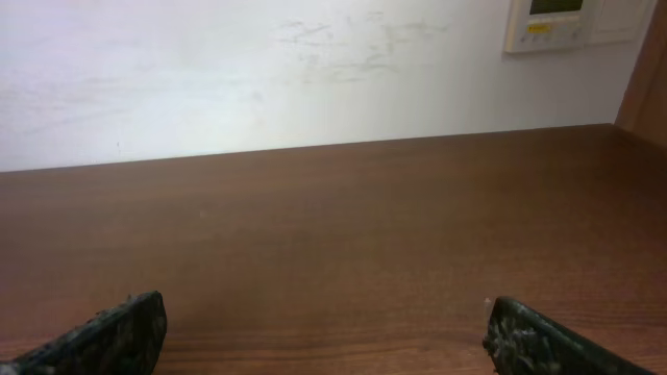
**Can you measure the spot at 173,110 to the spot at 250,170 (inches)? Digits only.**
7

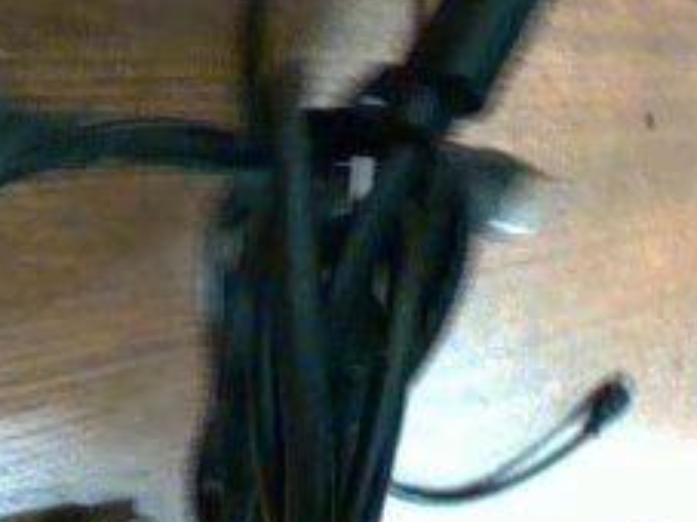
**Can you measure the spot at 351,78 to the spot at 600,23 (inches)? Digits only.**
4

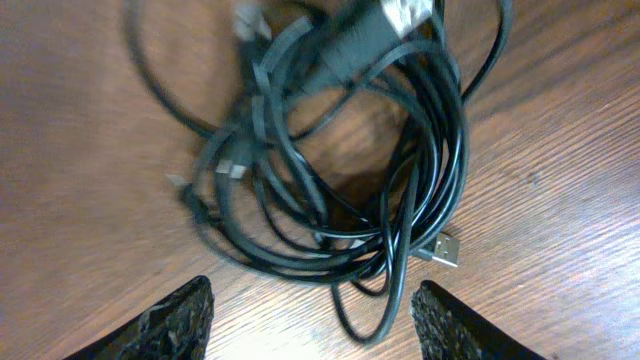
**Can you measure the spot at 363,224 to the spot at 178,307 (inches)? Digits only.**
4

